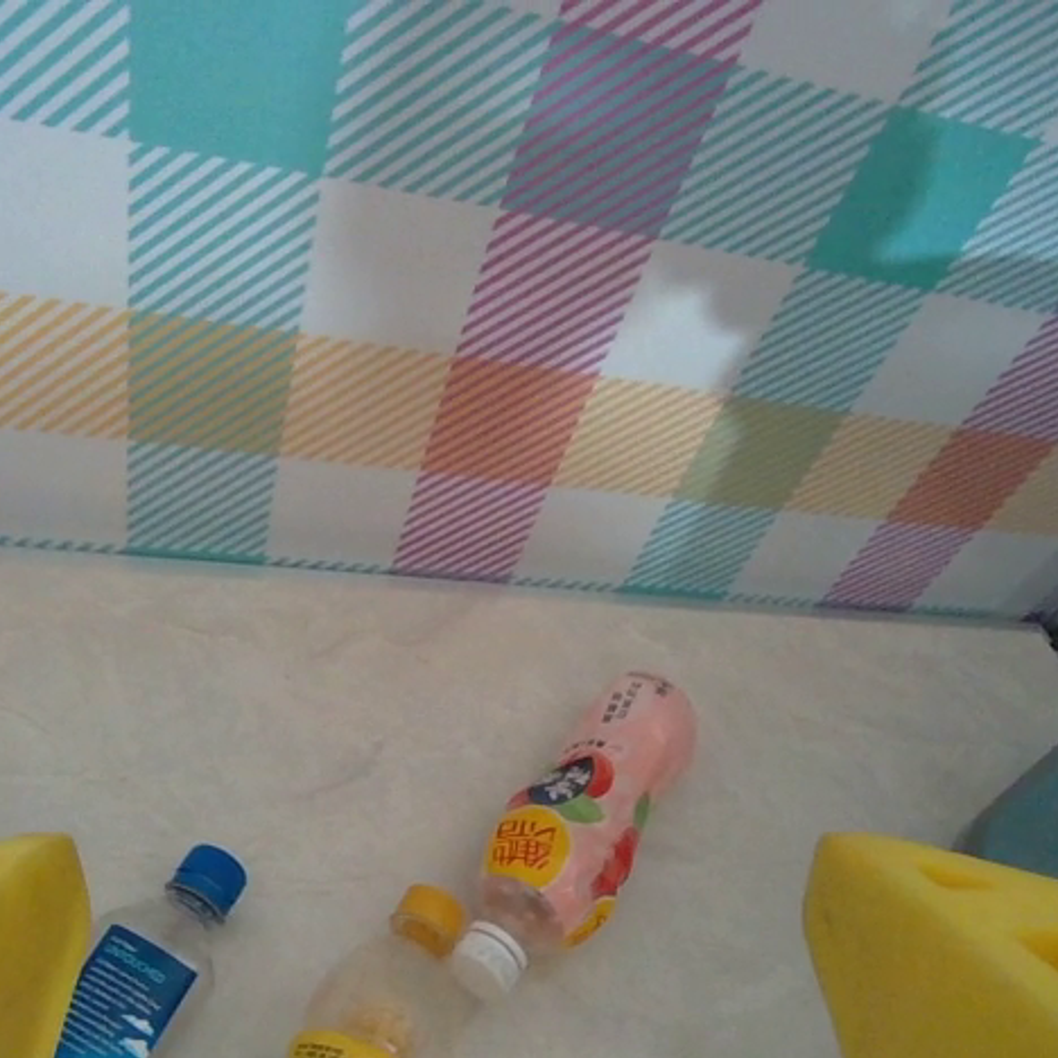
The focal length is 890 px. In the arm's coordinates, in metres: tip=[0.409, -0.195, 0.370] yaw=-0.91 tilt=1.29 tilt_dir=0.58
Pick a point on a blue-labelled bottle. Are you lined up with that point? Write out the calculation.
Blue-labelled bottle: pixel (145, 984)
Where the gripper would land, going straight down: below the picture
Offset right in the picture ~ -0.040 m
Offset up in the picture ~ 0.092 m
Picture right, in the arm's axes = (cos(yaw), sin(yaw)) = (cos(-0.91), sin(-0.91)) = (0.614, -0.790)
Picture up, in the arm's axes = (-sin(yaw), cos(yaw)) = (0.790, 0.614)
Move = offset right * picture right + offset up * picture up = -0.040 * (0.614, -0.790) + 0.092 * (0.790, 0.614) = (0.048, 0.088) m
Target = tip + move = (0.409, -0.195) + (0.048, 0.088) = (0.457, -0.107) m
Distance to move = sqrt(0.048**2 + 0.088**2) = 0.100 m
Lined up (within 0.02 m)? 0.100 >= 0.02, so no
